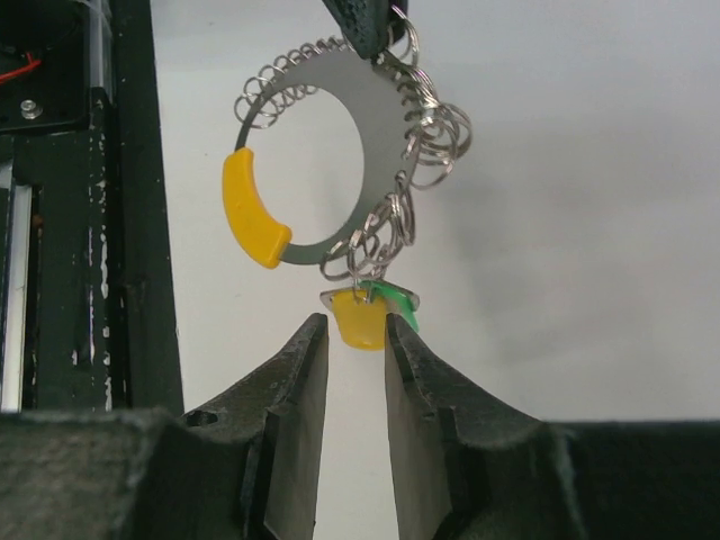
Input: Which one is more in the foreground, pixel (341, 235) or pixel (242, 323)?
A: pixel (242, 323) B: pixel (341, 235)
Output: B
Input: I'd like the distance from the camera to pixel (113, 163).
A: 93 mm B: 227 mm C: 145 mm D: 354 mm
Output: D
Input: What is the true 3D distance from pixel (531, 185) to pixel (113, 163)?
A: 645 mm B: 1308 mm C: 318 mm
Output: C
